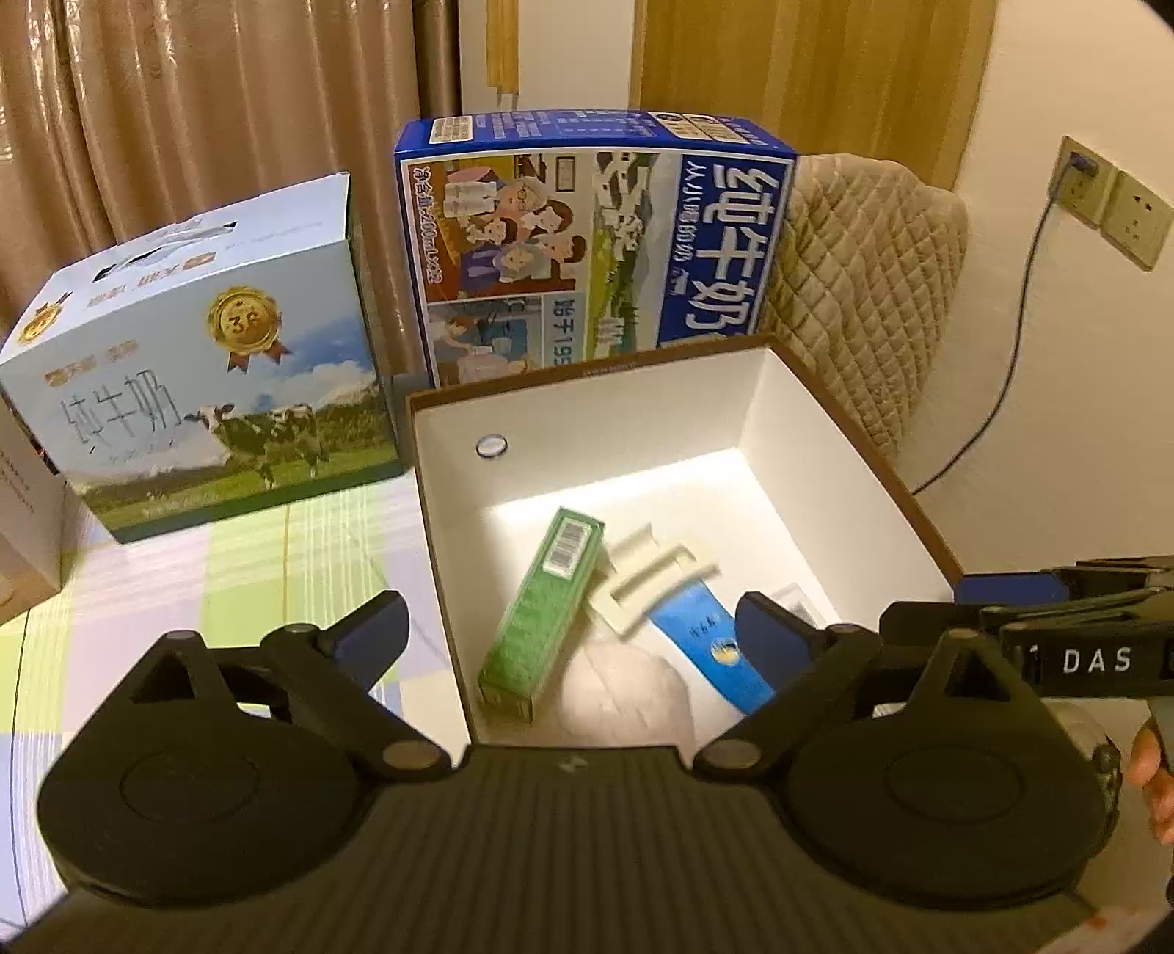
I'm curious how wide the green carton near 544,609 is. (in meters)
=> Close to 0.032m.
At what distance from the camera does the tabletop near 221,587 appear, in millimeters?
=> Roughly 333mm from the viewpoint.
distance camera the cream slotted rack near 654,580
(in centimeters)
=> It's about 32.7cm away.
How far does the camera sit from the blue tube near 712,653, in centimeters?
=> Around 31.3cm.
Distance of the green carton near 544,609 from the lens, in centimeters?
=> 28.0cm, roughly.
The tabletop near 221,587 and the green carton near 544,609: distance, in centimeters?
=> That's roughly 24.8cm.
